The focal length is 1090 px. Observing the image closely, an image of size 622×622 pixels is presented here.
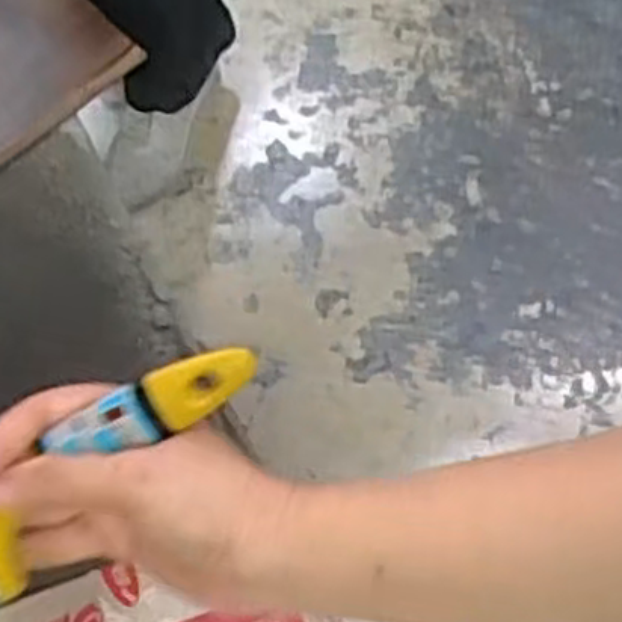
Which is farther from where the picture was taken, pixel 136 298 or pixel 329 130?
pixel 329 130

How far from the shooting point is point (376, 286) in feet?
4.714

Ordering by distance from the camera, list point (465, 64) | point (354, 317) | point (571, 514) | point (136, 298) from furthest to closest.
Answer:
point (465, 64) > point (354, 317) > point (136, 298) > point (571, 514)

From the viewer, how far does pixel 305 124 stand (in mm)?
1526

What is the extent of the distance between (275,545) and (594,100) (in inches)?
49.19

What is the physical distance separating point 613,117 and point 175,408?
1231mm

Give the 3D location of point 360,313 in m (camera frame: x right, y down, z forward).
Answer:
(0.063, 0.004, 1.424)

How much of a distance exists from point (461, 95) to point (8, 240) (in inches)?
30.76

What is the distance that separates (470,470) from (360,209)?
1.085 m

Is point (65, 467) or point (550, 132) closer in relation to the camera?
point (65, 467)

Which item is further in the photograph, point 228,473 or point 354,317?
point 354,317

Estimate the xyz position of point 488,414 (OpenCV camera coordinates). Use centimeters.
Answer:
(22.1, 13.0, 136.2)

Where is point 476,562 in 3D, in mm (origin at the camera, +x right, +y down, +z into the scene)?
(62, 95, 406)

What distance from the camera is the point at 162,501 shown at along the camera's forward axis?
41.2 centimetres

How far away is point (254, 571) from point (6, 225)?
2.103ft

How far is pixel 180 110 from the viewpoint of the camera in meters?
1.472

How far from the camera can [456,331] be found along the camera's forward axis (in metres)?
1.414

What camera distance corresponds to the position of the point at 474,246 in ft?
4.787

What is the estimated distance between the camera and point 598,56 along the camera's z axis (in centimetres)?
156.4

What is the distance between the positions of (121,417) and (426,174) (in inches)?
44.05

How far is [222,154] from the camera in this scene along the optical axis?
1.510 metres

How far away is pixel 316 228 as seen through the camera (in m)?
1.472

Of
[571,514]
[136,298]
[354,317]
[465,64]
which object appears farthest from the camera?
[465,64]
